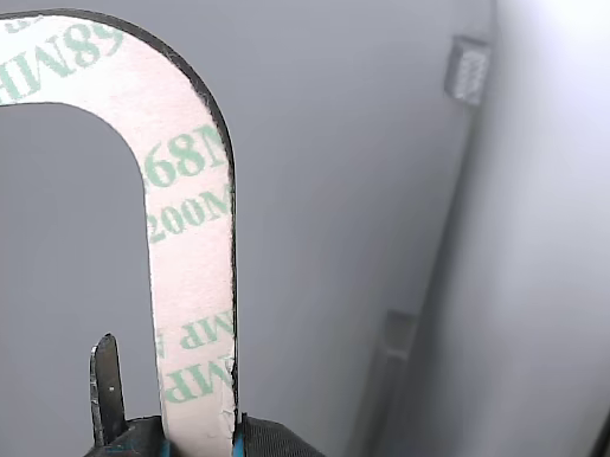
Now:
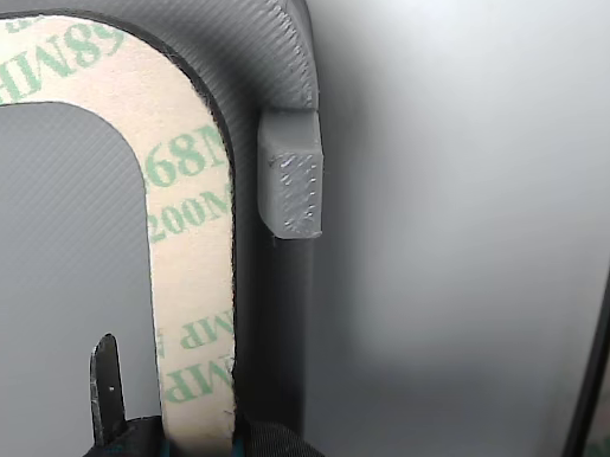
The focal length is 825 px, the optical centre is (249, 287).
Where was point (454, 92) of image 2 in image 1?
[579, 78]
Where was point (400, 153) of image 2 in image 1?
[535, 112]
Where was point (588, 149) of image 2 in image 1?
out of view
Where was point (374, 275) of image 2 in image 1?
[500, 200]
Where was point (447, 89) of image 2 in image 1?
[574, 74]
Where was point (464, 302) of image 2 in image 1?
[561, 239]
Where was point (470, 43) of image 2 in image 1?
[596, 45]
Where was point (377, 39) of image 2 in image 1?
[532, 27]
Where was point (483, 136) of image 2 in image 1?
[595, 115]
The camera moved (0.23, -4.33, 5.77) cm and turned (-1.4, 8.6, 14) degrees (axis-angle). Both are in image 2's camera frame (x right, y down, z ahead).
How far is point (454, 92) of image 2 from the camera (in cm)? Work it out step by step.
In image 1: (579, 78)
Lens distortion: too large to triangulate
Estimated depth ≈ 16.8 cm
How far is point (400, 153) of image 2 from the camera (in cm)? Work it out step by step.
In image 1: (535, 112)
Lens distortion: too large to triangulate
Estimated depth ≈ 17.5 cm
